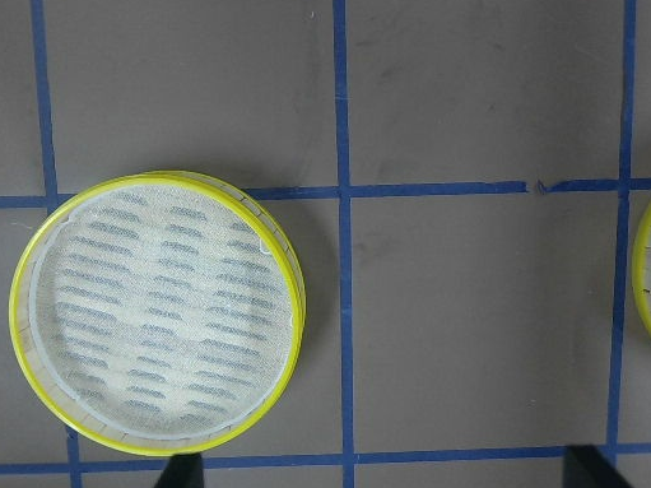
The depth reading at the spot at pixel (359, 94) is 486 mm.
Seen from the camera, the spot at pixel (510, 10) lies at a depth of 477 mm.
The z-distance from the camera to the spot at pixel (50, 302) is 476 mm.
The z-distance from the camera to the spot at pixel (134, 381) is 492 mm.
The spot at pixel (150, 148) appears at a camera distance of 492 mm.
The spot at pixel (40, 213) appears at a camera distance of 500 mm.
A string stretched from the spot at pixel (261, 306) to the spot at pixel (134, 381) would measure 124 mm.
